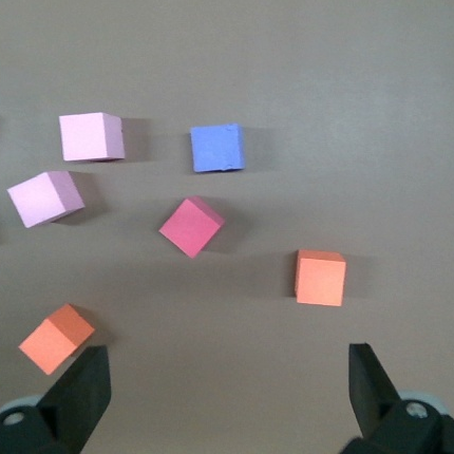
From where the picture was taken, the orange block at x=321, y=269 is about 0.544 meters away.
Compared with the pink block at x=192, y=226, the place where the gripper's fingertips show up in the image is lower.
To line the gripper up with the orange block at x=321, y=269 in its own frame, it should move 0.100 meters right and 0.074 meters down.
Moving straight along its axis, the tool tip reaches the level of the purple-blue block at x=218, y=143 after 0.384 meters.
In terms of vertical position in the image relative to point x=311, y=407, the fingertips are further up.
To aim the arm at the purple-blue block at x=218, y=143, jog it 0.036 meters left and 0.093 meters up.
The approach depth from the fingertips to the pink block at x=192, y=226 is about 0.383 meters.
